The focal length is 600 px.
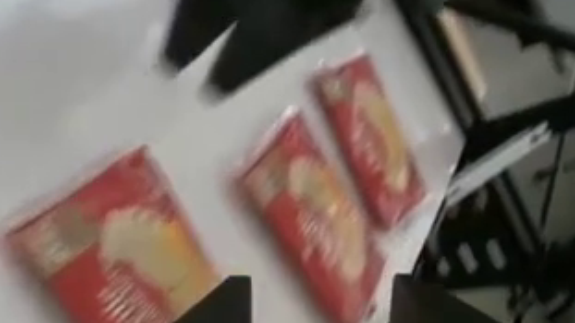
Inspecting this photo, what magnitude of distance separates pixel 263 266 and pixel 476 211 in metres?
0.482

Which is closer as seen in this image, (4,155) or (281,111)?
(4,155)

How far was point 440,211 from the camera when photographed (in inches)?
27.40

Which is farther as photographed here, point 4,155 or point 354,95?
point 354,95

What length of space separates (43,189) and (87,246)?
0.131ft

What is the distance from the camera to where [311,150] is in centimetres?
50.1

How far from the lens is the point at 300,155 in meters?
0.486

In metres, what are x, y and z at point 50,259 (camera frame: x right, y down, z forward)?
(-0.120, 0.050, 0.296)

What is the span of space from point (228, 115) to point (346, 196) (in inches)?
5.25

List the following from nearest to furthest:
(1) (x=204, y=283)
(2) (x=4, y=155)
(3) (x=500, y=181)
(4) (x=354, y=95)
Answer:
(2) (x=4, y=155)
(1) (x=204, y=283)
(4) (x=354, y=95)
(3) (x=500, y=181)

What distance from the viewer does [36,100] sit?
332 millimetres

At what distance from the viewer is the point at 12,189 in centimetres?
30.6

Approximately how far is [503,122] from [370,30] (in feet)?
0.741

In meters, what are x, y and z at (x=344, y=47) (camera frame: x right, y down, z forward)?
(0.057, -0.113, 0.612)

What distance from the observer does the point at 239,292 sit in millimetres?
99

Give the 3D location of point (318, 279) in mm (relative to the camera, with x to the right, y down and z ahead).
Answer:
(24, 92, 457)

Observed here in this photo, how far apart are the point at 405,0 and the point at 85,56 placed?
462 millimetres

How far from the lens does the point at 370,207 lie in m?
0.559

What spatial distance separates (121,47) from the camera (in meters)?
0.390

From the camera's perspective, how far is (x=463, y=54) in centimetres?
82.4

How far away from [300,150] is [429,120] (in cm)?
28.0

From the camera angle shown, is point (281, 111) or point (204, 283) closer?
point (204, 283)

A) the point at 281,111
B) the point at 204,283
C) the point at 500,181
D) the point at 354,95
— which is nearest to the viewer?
the point at 204,283
